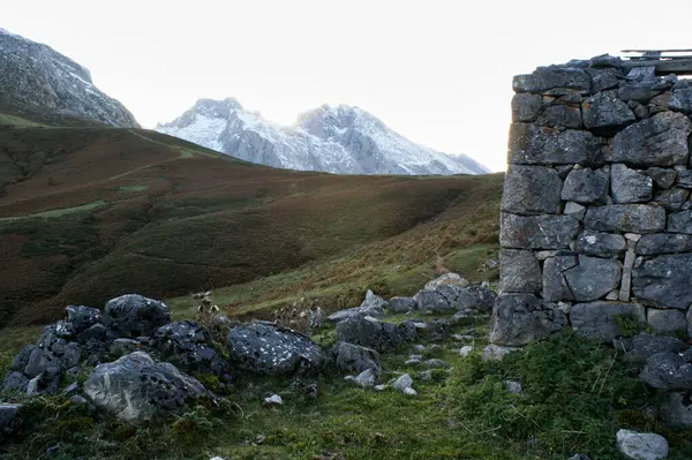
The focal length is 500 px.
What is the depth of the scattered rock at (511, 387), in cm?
935.9
